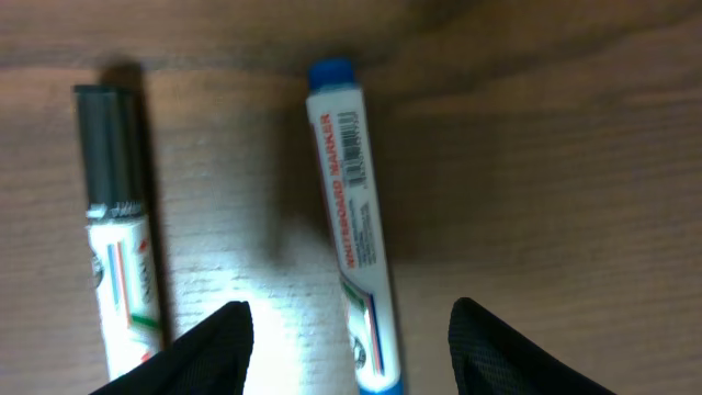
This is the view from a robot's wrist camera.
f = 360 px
- In gripper terms, how much left/right and up/down until the tool tip points at the marker near [335, 100]?
(1) 0.3 centimeters left and 5.4 centimeters down (2) 0.3 centimeters left and 5.4 centimeters up
- 2
- How far is the marker near [335, 100] beyond where the jaws currently end, along the gripper axis?
- 2.8 centimeters
